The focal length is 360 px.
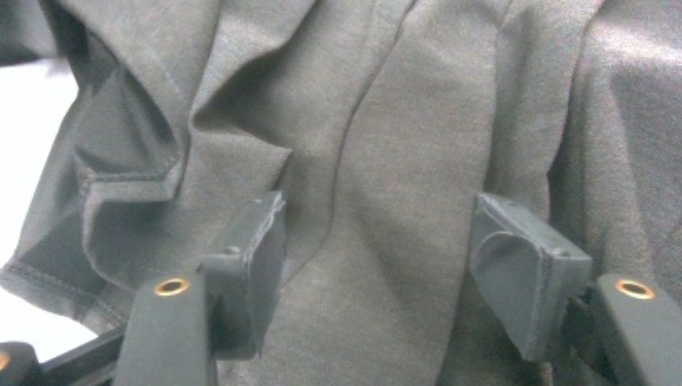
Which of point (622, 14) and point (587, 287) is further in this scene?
point (622, 14)

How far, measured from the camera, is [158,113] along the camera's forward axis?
0.528 feet

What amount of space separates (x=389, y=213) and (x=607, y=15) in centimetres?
12.7

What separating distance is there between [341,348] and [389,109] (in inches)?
3.75

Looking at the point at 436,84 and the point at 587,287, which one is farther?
the point at 436,84

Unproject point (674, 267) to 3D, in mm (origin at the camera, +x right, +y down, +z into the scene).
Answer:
(111, 25, 119)

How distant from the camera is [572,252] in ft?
0.228

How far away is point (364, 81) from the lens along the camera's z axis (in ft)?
0.515

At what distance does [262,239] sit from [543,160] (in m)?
0.094

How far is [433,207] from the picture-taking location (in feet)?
0.449

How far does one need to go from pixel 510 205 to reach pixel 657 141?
75 mm

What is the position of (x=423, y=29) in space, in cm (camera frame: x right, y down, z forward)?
(3.5, -7.0, 15.4)

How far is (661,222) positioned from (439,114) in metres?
0.084

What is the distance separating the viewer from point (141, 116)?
0.531 ft

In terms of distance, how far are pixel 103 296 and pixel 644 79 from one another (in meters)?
0.233

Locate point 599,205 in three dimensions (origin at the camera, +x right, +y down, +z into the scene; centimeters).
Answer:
(7.4, 0.4, 10.3)

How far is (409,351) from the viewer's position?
0.420ft

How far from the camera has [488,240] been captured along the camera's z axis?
0.089 meters

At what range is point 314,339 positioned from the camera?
13.5 centimetres

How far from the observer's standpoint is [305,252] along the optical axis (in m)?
0.151

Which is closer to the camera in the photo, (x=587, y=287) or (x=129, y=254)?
(x=587, y=287)
